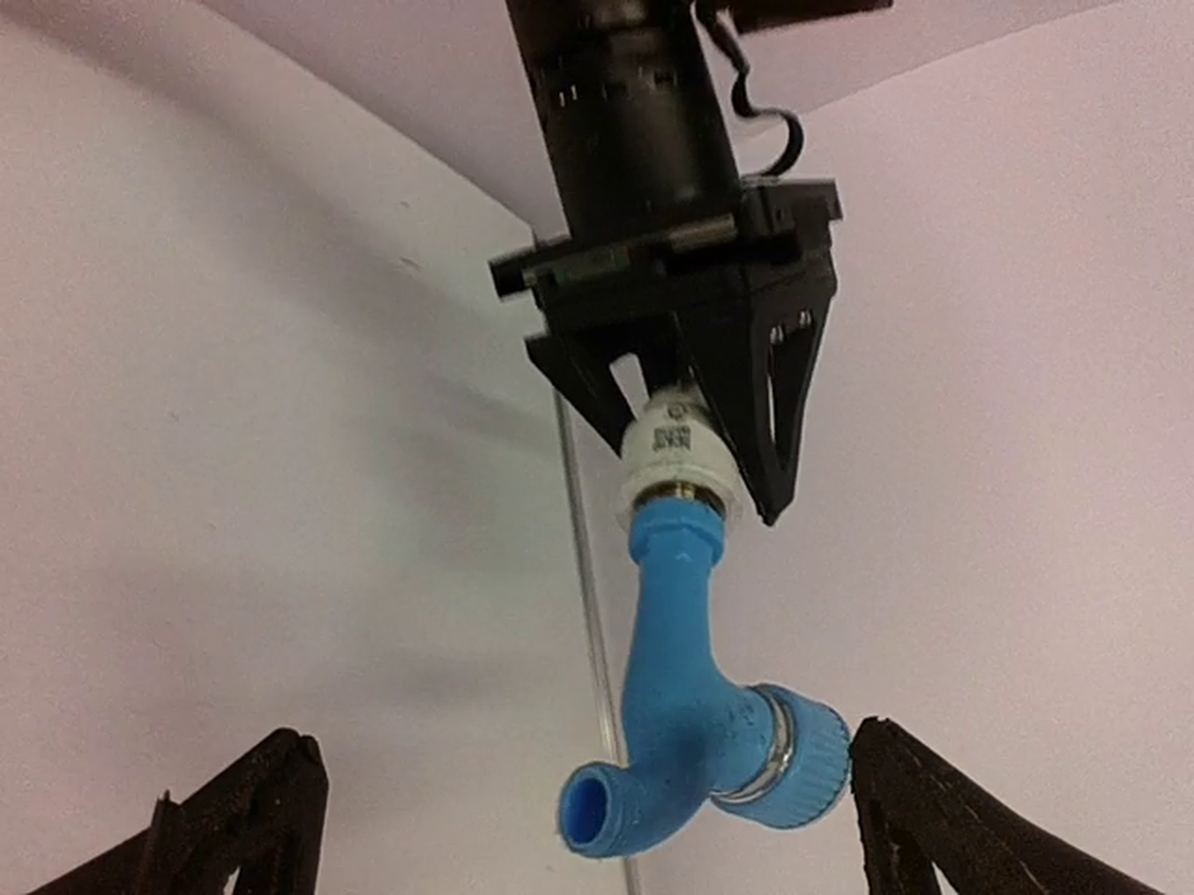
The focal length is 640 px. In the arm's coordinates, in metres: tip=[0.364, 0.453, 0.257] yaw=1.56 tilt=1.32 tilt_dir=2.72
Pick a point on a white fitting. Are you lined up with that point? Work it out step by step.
White fitting: pixel (674, 442)
Where the gripper would land if lowered vertically: (106, 754)
Offset right in the image ≈ 0.046 m
Offset up in the image ≈ 0.094 m
Image right, in the arm's axes = (cos(yaw), sin(yaw)) = (cos(1.56), sin(1.56)) = (0.011, 1.000)
Image up, in the arm's axes = (-sin(yaw), cos(yaw)) = (-1.000, 0.011)
Move = offset right × image right + offset up × image up = 0.046 × (0.011, 1.000) + 0.094 × (-1.000, 0.011) = (-0.093, 0.047) m
Goal = tip + move = (0.364, 0.453) + (-0.093, 0.047) = (0.271, 0.500) m
Length of the move = √((-0.093)² + 0.047²) = 0.104 m
Lined up (within 0.02 m)? 0.104 ≥ 0.02, so no
